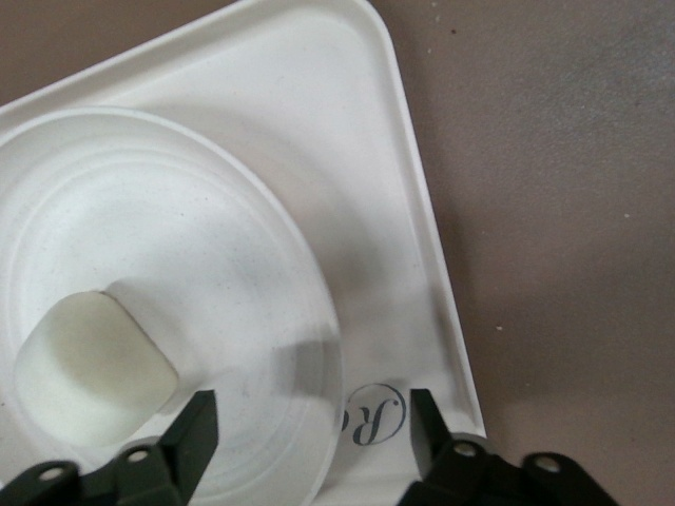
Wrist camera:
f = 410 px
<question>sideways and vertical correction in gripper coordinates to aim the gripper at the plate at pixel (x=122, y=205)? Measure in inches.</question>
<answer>3.4 inches to the left; 3.1 inches up</answer>
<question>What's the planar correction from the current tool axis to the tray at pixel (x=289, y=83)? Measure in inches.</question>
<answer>0.3 inches to the left; 5.0 inches up</answer>
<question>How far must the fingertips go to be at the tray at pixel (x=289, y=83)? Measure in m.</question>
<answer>around 0.127 meters</answer>
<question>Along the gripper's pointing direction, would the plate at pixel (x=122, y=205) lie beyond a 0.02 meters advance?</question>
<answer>yes</answer>
